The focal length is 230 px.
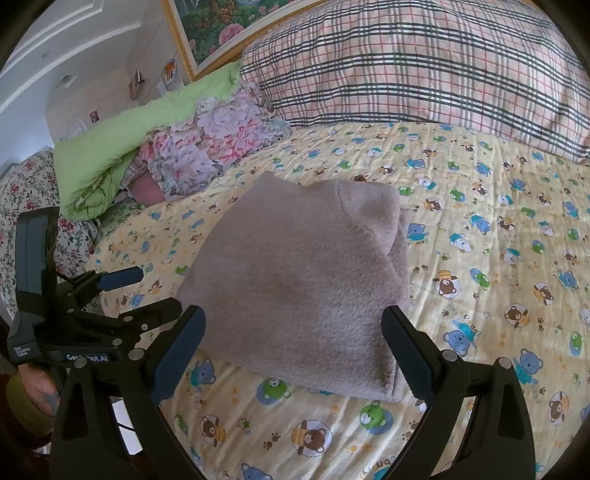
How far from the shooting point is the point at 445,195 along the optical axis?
275mm

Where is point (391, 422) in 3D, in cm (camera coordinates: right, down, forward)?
(7.2, 13.0, 11.5)

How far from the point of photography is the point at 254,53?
0.544m

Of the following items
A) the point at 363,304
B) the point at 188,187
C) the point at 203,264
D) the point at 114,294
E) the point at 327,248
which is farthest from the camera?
the point at 188,187

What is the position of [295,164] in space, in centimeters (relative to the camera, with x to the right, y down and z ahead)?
(0.6, -17.6, 48.5)

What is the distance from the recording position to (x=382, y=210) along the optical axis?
223 mm

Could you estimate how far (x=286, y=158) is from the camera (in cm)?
51.6

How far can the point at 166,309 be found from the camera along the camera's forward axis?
150 mm

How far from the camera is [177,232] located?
16.70 inches

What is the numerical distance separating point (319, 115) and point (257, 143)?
0.201 meters

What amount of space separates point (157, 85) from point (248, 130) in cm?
178.8

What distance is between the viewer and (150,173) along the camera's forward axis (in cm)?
53.0

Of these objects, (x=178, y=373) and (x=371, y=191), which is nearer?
(x=178, y=373)

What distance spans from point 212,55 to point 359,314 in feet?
4.678

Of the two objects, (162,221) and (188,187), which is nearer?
(162,221)

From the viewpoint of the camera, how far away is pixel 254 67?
57.4 centimetres

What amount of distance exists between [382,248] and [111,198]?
0.685 meters

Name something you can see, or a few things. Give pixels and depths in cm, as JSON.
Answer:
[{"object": "flowered cover", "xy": [207, 147], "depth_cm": 57.4}, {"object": "green quilt", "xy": [110, 147], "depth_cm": 41.3}]
